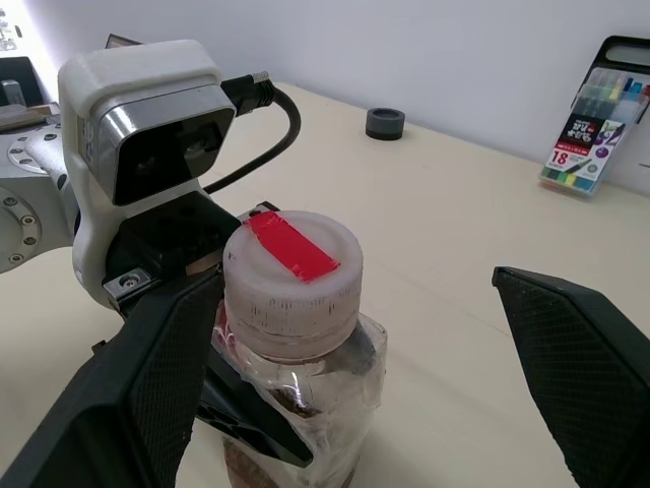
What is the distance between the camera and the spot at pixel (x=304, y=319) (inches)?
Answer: 4 inches
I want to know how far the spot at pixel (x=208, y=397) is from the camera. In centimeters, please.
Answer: 12 centimeters
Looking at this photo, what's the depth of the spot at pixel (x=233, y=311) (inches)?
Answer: 4 inches
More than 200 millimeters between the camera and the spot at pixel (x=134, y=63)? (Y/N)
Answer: N
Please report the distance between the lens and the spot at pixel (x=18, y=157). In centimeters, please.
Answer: 18 centimeters
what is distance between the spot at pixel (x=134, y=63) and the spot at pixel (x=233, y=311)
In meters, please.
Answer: 0.07 meters
